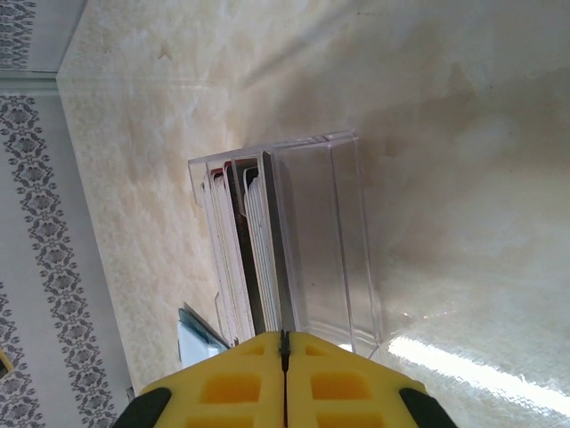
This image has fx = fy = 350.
**Question:** I want to know how far the surface at (x=150, y=101) is from the camera.
**Answer:** 12.9 in.

**Question:** the depth at the surface at (x=333, y=390)?
**Answer:** 2.8 in.

**Question:** Which one's further back, the surface at (x=87, y=193) or the surface at (x=193, y=316)?
**Answer:** The surface at (x=87, y=193).

**Question:** Of the two, the surface at (x=553, y=77) and the surface at (x=143, y=297), which is closest to the camera?
**Answer:** The surface at (x=553, y=77).

**Question:** Between the surface at (x=150, y=101) and the surface at (x=193, y=316), how far is it?
**Answer:** 8.6 in.

**Question:** Give me the range from the camera to the surface at (x=362, y=168).
**Answer:** 6.1 in.

**Question:** Calculate the distance from the surface at (x=362, y=168) to the surface at (x=87, y=193).
**Answer:** 26.0 in.

